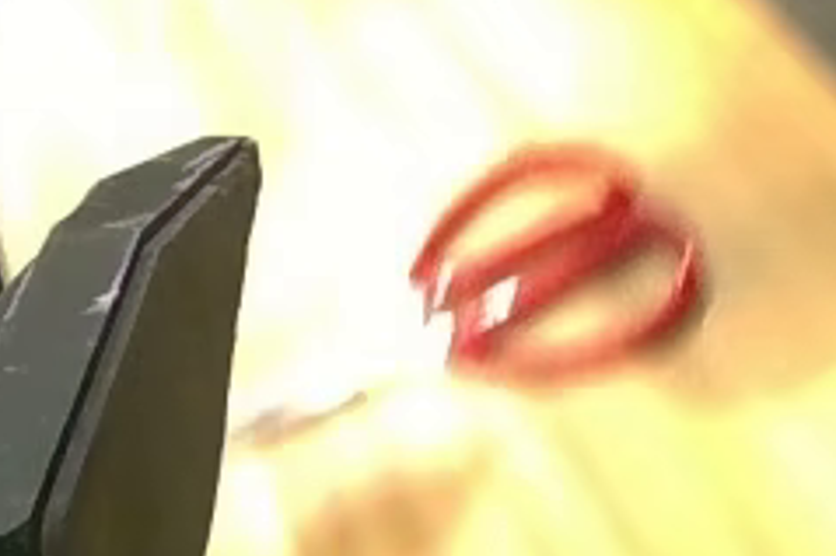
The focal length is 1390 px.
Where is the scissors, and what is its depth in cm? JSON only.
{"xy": [487, 291], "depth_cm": 44.8}
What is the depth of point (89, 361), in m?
0.09
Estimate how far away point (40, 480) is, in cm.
7.9
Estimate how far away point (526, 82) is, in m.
0.52
